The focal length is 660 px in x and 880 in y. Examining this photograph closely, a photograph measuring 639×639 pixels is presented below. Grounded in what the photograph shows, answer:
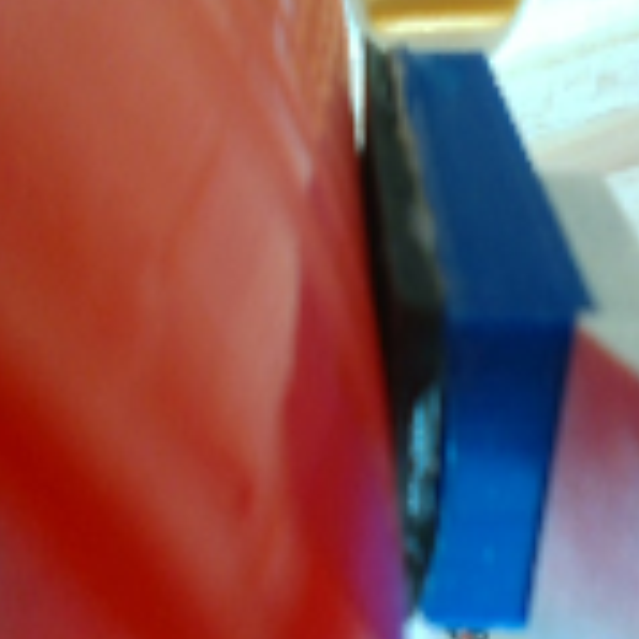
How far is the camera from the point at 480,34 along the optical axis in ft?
1.13

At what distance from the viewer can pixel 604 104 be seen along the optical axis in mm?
415

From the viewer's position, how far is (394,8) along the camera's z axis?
344 millimetres

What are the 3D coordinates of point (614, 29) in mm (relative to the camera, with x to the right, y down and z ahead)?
(175, -129, 394)

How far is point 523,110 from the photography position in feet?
1.36

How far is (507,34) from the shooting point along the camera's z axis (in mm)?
344

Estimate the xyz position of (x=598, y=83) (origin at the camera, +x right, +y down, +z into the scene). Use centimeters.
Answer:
(17.1, -10.9, 40.9)

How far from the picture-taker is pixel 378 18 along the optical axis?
34.6cm

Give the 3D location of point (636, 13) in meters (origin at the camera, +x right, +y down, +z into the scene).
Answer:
(0.186, -0.135, 0.390)

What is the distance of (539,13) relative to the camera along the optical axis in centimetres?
38.8

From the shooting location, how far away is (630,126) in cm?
42.3

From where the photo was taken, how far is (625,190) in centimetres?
44.5
